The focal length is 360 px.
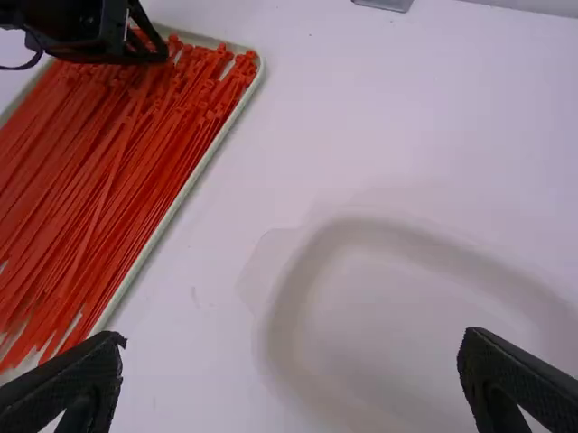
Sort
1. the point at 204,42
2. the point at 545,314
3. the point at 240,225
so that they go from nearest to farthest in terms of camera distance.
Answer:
the point at 545,314 → the point at 240,225 → the point at 204,42

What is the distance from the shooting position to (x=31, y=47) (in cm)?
30.1

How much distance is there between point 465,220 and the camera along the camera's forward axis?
0.901ft

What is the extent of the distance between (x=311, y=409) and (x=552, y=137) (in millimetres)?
287

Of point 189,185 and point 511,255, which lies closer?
point 511,255

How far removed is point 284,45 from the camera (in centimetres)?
38.0

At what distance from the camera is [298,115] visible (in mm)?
340

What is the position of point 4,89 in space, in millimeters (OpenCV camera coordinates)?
(-344, -158, 422)

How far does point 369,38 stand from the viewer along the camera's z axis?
0.364 metres

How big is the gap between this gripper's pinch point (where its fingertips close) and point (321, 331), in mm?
172

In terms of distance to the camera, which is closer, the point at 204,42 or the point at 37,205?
the point at 37,205

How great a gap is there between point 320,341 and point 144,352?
13.8 cm

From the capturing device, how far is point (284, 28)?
0.390 meters

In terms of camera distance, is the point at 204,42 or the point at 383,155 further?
the point at 204,42

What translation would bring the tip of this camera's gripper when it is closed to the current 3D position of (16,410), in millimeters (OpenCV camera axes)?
(-48, -2, -34)

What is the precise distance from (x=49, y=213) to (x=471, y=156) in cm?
38.4

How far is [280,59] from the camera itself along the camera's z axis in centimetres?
37.2

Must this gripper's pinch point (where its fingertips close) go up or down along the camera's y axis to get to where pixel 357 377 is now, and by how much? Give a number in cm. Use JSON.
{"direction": "down", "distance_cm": 7.4}

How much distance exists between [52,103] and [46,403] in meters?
0.423

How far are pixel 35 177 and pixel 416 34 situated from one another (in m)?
0.412

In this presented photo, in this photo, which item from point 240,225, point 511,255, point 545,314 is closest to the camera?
point 545,314

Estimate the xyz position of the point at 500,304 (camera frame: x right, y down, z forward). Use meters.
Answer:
(0.145, 0.058, 0.242)

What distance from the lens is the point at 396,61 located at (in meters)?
0.347

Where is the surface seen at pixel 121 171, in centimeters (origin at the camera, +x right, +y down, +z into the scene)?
(-16.0, -4.6, 33.5)

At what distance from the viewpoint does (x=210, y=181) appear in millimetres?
326

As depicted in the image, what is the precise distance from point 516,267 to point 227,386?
21.3cm

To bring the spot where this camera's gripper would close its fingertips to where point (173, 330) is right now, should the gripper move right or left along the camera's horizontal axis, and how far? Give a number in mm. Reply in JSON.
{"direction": "left", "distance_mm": 93}
